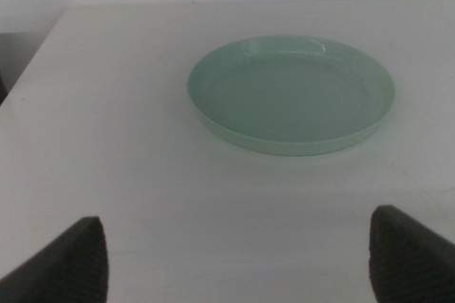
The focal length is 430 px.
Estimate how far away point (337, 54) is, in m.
0.454
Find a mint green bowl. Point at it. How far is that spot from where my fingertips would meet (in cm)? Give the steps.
Where the fingertips would meet: at (242, 244), depth ≈ 11.9 cm
Mint green bowl: at (291, 92), depth ≈ 41.5 cm
Forward = object depth − fingertip depth = 41.5 − 11.9 = 29.6 cm
Right of the fingertips ≈ 5.6 cm
Down from the fingertips ≈ -6.9 cm
Total distance = √(forward² + right² + down²) = √(29.6² + 5.6² + (-6.9)²) = 30.9 cm
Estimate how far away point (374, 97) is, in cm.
40.2
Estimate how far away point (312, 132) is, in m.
0.363
